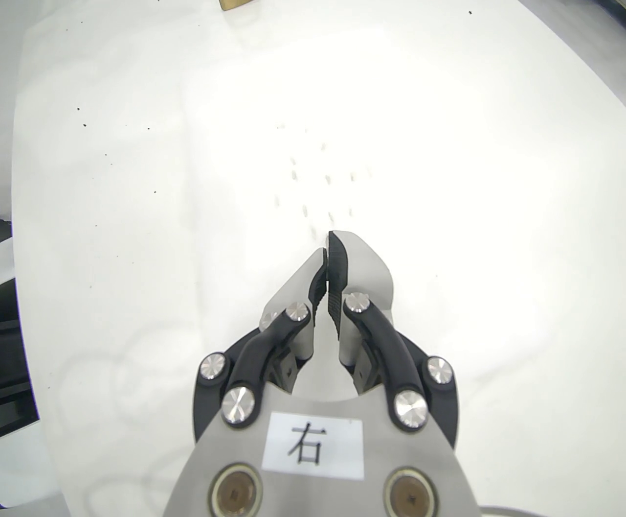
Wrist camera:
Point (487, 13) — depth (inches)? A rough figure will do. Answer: 9 in
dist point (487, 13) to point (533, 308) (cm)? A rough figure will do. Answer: 31 cm
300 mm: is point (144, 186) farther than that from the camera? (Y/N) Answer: N
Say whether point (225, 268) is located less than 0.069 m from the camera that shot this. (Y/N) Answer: N
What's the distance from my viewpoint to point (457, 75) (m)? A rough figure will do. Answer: 0.20 m
